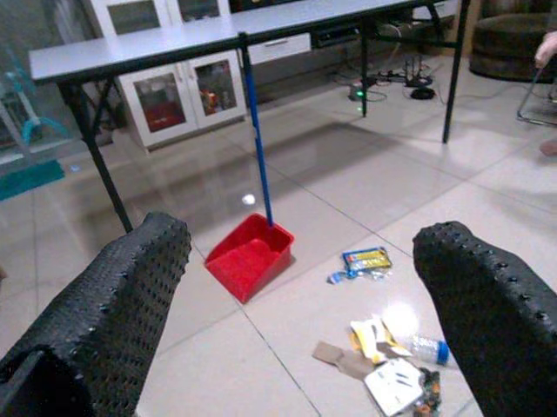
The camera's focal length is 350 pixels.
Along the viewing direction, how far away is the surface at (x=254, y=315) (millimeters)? 1030 mm
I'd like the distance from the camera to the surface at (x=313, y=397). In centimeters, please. 81.4 cm
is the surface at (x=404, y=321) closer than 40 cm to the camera No
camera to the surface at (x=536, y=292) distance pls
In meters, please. 0.065 m
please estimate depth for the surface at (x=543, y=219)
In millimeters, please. 1220 mm
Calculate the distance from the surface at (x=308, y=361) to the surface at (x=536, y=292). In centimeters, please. 90.8 cm
